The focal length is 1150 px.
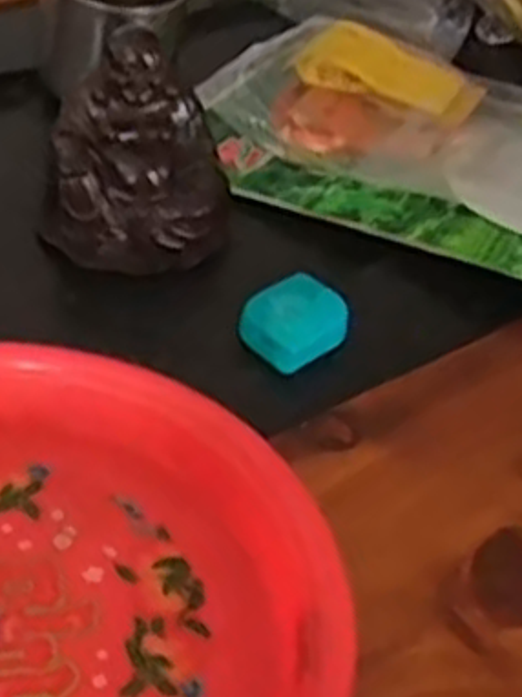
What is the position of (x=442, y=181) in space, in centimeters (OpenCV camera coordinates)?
(9.3, -8.5, 59.7)

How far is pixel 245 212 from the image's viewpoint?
0.617 metres

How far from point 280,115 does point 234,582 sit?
0.313 m

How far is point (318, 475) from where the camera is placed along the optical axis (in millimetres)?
469

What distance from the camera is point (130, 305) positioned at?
1.834 ft

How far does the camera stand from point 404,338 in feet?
1.812

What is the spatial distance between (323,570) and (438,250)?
222 mm

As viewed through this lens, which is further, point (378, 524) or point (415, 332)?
point (415, 332)

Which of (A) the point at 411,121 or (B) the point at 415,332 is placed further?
(A) the point at 411,121

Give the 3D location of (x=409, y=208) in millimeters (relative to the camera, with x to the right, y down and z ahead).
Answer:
(76, -71, 593)

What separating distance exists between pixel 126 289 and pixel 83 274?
2.4 centimetres

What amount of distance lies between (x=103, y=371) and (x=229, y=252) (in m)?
0.148

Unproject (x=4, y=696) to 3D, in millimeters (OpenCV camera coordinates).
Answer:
(-86, 117, 379)

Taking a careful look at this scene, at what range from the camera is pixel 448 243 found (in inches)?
22.81

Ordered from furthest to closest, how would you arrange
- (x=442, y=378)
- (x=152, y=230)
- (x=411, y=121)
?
(x=411, y=121), (x=152, y=230), (x=442, y=378)

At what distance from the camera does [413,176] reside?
60.4 centimetres

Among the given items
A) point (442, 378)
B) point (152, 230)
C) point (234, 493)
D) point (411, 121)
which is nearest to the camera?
point (234, 493)

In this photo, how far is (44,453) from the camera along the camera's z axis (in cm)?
46.0

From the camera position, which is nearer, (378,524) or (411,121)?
(378,524)

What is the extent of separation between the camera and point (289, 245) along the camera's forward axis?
58.9 centimetres

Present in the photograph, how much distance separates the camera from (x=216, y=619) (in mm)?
408

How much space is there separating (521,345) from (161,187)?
0.619ft

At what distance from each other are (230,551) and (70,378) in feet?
0.335
